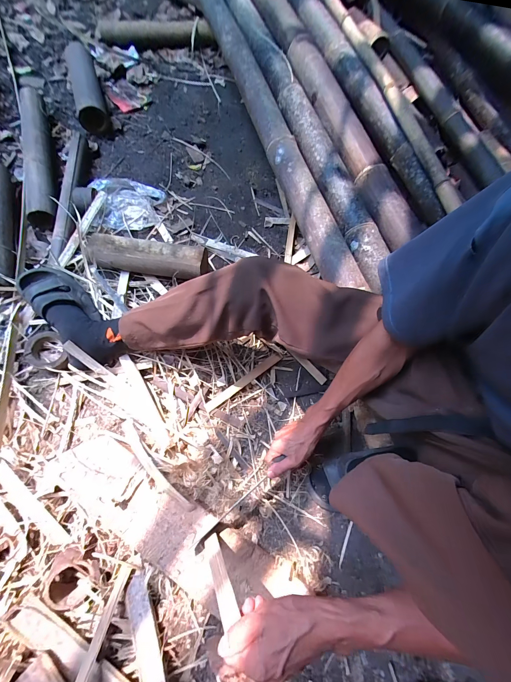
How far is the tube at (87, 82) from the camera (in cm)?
87.4
